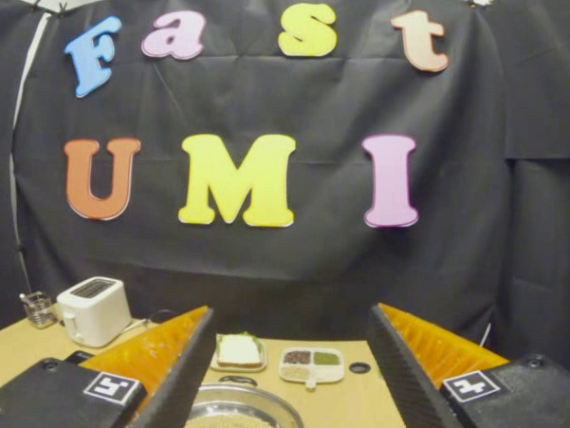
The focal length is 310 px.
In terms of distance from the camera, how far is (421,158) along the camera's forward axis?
0.869m

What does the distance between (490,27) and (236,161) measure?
117.7 centimetres

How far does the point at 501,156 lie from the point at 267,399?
1058 mm

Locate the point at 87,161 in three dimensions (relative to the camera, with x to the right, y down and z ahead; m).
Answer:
(-0.689, -0.193, 0.888)

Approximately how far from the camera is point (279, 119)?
924mm

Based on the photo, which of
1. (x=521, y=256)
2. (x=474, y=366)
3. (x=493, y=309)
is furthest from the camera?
(x=493, y=309)

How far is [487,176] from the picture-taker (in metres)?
0.856

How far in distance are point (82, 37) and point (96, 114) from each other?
456 mm

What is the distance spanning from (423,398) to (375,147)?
905mm

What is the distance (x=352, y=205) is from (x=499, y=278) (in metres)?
0.636

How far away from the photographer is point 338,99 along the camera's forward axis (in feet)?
2.954

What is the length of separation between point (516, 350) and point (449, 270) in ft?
1.422

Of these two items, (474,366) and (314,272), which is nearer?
(474,366)

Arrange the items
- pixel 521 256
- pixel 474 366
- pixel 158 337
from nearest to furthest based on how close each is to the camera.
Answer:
pixel 474 366 → pixel 158 337 → pixel 521 256

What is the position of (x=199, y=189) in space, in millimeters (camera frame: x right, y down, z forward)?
(-271, -86, 937)

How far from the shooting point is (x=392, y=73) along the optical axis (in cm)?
86.5

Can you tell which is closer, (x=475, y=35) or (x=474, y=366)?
(x=474, y=366)

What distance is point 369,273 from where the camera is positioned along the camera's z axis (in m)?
0.930

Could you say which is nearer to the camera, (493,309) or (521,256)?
(521,256)

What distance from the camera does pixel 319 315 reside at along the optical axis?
95.3 cm

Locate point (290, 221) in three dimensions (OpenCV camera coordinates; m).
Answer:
(0.018, 0.027, 0.940)

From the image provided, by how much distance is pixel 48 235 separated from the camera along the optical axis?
0.888 meters

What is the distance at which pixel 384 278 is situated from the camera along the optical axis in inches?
36.55
